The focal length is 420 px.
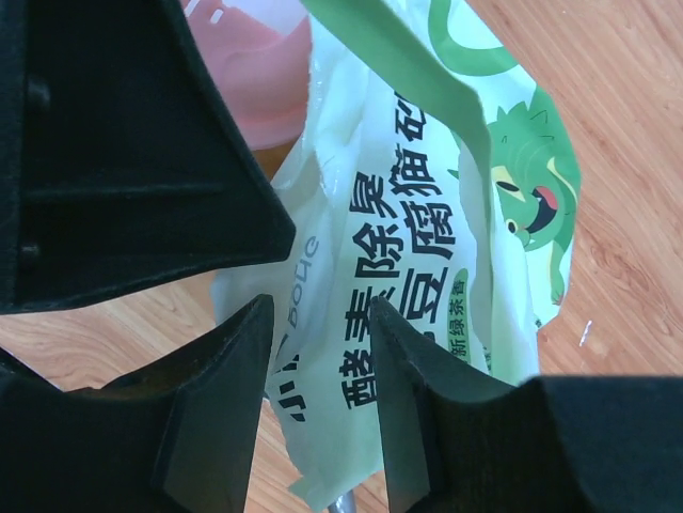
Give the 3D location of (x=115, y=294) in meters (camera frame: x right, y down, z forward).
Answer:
(-0.049, 0.009, 0.091)

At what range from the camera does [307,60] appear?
0.202 metres

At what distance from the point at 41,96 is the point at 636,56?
51.0cm

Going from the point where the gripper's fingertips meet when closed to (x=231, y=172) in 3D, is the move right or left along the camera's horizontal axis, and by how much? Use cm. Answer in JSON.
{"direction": "left", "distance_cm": 2.0}

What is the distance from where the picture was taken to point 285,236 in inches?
4.96

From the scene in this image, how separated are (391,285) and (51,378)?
22.8cm

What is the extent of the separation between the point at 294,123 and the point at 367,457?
0.527ft

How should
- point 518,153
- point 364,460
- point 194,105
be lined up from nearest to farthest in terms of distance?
point 194,105, point 364,460, point 518,153

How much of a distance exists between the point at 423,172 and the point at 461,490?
0.150 m

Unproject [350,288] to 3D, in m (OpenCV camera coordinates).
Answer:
(0.005, 0.013, 0.156)

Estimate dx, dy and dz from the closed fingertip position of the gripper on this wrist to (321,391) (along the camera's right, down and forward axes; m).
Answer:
(0.000, 0.031, 0.002)

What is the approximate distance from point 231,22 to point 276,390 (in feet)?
0.576

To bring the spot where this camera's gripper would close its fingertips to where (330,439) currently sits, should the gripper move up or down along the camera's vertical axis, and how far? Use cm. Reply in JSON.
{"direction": "down", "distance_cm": 4.8}

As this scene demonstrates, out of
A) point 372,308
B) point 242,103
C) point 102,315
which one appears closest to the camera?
point 372,308

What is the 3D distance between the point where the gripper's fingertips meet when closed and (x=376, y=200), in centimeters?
5.1

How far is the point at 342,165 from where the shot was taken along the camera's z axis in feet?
0.494

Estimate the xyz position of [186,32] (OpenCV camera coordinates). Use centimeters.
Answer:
(-2.8, -4.0, 7.4)

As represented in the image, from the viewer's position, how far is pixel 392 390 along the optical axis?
0.313 ft

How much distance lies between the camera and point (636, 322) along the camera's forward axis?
0.399 m

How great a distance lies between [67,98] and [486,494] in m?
0.090

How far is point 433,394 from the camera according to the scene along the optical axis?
0.214 ft

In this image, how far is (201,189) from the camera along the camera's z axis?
3.89 inches

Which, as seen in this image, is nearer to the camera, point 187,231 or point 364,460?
point 187,231

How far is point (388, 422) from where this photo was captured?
0.332 ft

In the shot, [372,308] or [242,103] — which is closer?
[372,308]

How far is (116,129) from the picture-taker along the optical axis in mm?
81

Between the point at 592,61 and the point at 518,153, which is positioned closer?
the point at 518,153
